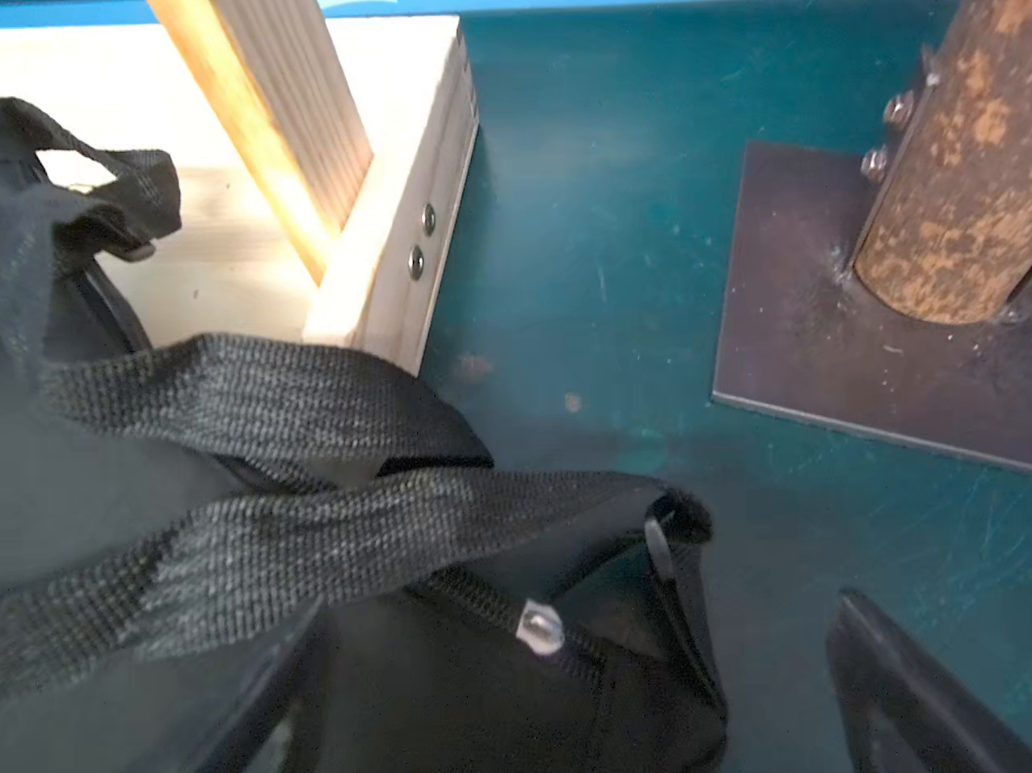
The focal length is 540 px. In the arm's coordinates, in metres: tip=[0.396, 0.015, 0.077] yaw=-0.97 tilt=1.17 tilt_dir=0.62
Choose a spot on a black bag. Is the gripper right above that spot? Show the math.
Black bag: pixel (40, 455)
Spot straight below the gripper: (591, 699)
Offset right in the image ≈ -0.120 m
Offset up in the image ≈ 0.032 m
Image right, in the arm's axes = (cos(yaw), sin(yaw)) = (cos(-0.97), sin(-0.97)) = (0.565, -0.825)
Image up, in the arm's axes = (-sin(yaw), cos(yaw)) = (0.825, 0.565)
Move = offset right * image right + offset up * image up = -0.120 * (0.565, -0.825) + 0.032 * (0.825, 0.565) = (-0.041, 0.117) m
Goal = tip + move = (0.396, 0.015) + (-0.041, 0.117) = (0.355, 0.132) m
Length of the move = sqrt((-0.041)^2 + 0.117^2) = 0.124 m
Lined up (within 0.02 m)? 0.124 >= 0.02, so no
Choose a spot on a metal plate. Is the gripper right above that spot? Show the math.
Metal plate: pixel (922, 370)
Spot straight below the gripper: (591, 699)
Offset right in the image ≈ 0.124 m
Offset up in the image ≈ 0.098 m
Image right, in the arm's axes = (cos(yaw), sin(yaw)) = (cos(-0.97), sin(-0.97)) = (0.565, -0.825)
Image up, in the arm's axes = (-sin(yaw), cos(yaw)) = (0.825, 0.565)
Move = offset right * image right + offset up * image up = 0.124 * (0.565, -0.825) + 0.098 * (0.825, 0.565) = (0.151, -0.047) m
Goal = tip + move = (0.396, 0.015) + (0.151, -0.047) = (0.547, -0.032) m
Length of the move = sqrt(0.151^2 + (-0.047)^2) = 0.158 m
Lined up (within 0.02 m)? 0.158 >= 0.02, so no
